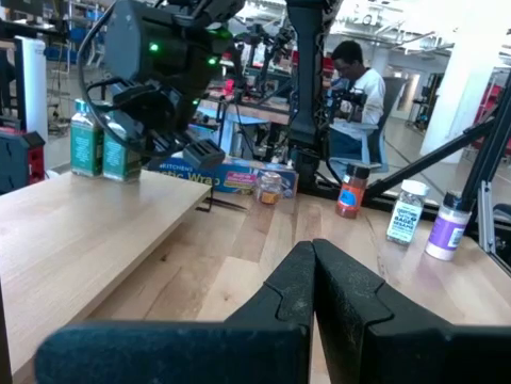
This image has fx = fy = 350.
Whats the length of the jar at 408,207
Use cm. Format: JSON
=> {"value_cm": 11.2}
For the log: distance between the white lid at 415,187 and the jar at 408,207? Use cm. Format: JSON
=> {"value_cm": 3.6}
